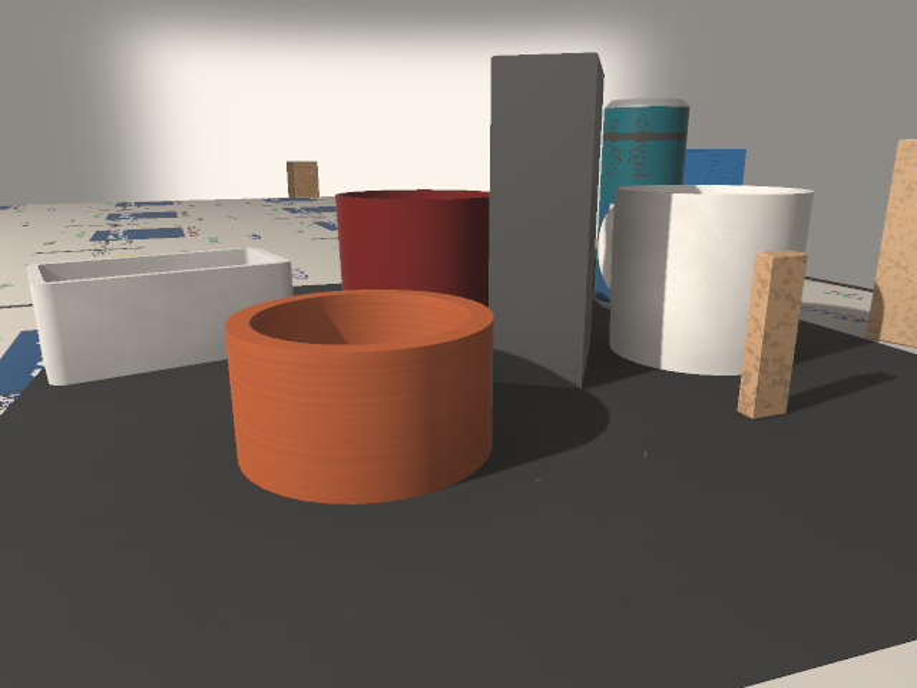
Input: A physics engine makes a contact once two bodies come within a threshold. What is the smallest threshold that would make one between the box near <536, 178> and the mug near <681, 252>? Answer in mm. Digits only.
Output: 8
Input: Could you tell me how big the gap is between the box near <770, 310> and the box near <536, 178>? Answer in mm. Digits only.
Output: 65
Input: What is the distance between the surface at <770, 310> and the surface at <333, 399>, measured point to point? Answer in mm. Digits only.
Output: 169
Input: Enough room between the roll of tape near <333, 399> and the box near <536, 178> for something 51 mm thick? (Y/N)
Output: N
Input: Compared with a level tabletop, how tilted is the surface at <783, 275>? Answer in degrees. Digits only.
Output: 90
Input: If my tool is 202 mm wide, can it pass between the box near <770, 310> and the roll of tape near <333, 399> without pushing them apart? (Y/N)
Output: N
